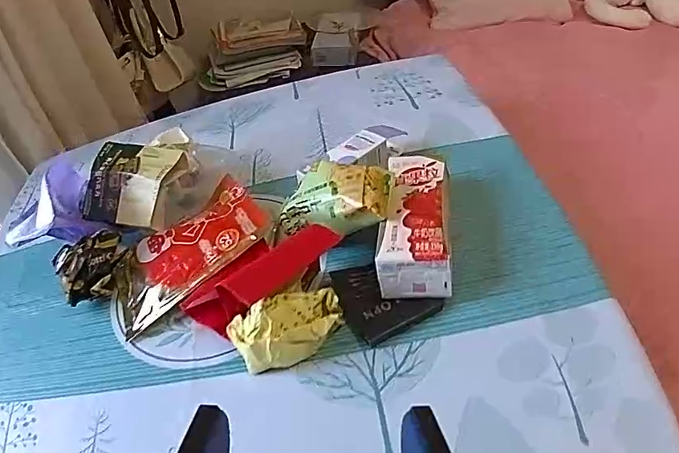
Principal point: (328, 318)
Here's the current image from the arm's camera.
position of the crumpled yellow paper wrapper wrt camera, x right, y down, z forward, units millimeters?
[-23, 31, 353]

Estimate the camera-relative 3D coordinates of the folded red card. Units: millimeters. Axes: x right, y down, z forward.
[-39, -10, 372]

